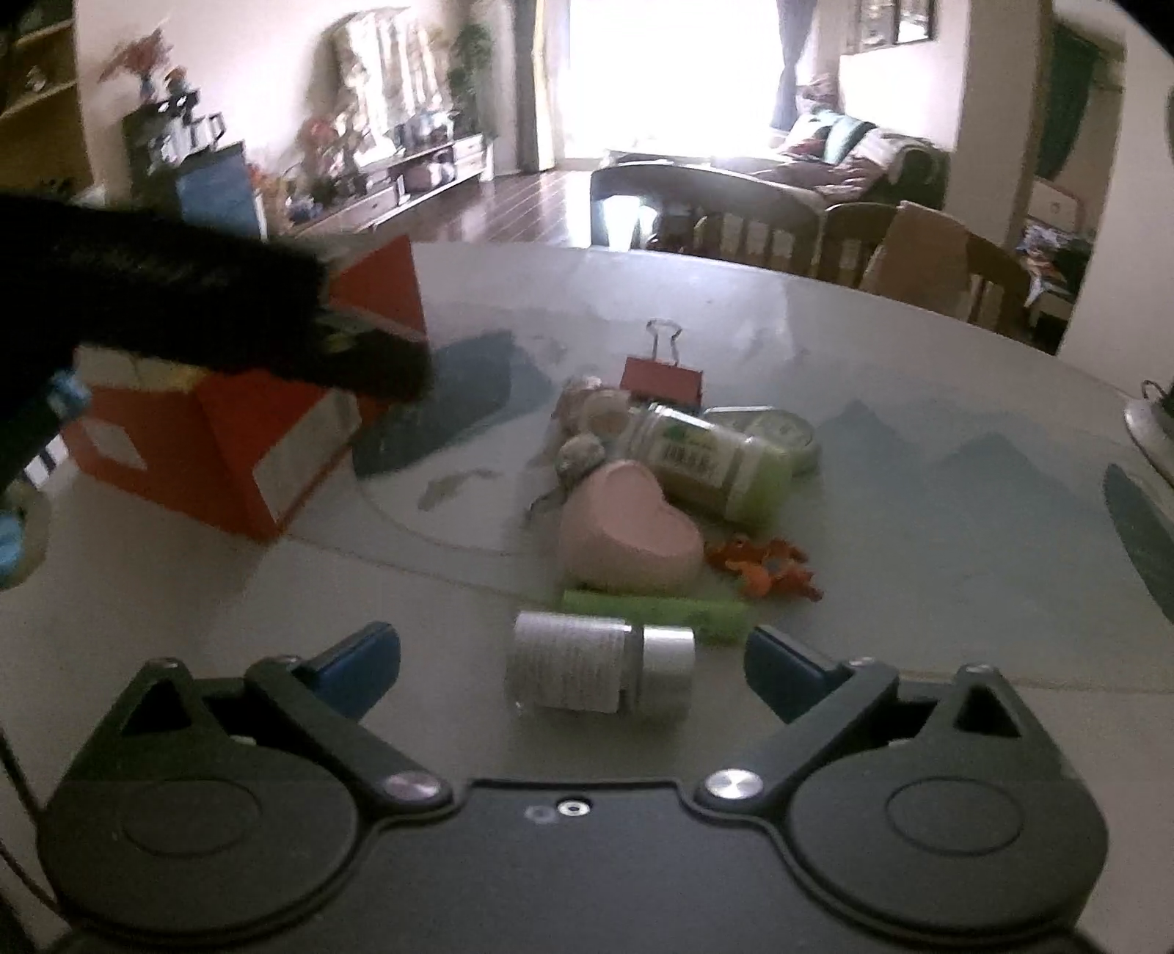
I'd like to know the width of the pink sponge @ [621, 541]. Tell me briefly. A grasp on the pink sponge @ [621, 541] requires a jaw opening of about 0.063 meters.
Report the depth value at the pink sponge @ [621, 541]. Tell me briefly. The pink sponge @ [621, 541] has a depth from the camera of 0.236 meters.
